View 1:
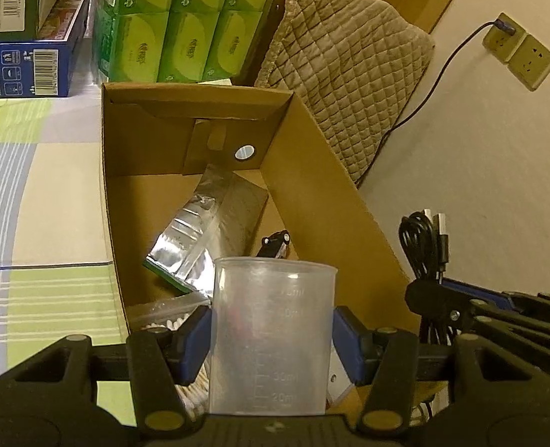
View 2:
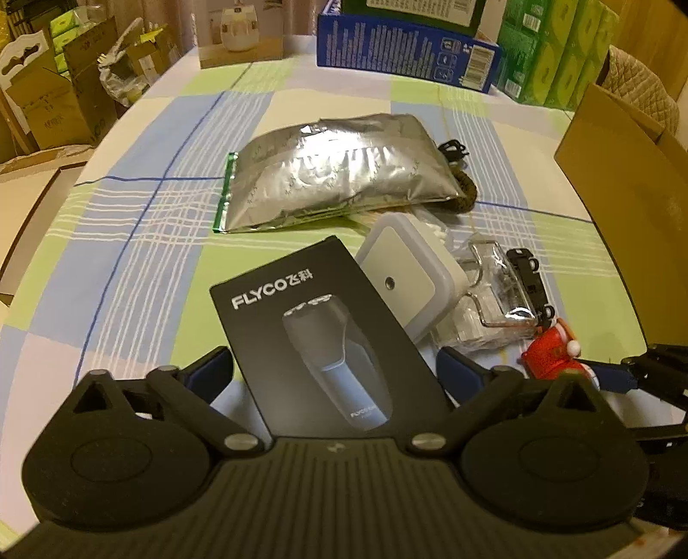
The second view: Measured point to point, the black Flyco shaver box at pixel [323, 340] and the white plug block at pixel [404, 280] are 56 mm apart.
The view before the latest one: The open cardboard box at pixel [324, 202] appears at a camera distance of 374 mm.
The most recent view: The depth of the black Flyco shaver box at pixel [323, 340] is 146 mm.
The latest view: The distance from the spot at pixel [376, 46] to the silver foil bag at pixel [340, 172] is 307 mm.
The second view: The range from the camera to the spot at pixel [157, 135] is 304 mm.
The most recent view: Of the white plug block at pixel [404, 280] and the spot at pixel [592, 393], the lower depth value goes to the spot at pixel [592, 393].
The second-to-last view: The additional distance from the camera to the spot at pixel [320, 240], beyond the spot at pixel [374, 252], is 72 mm.
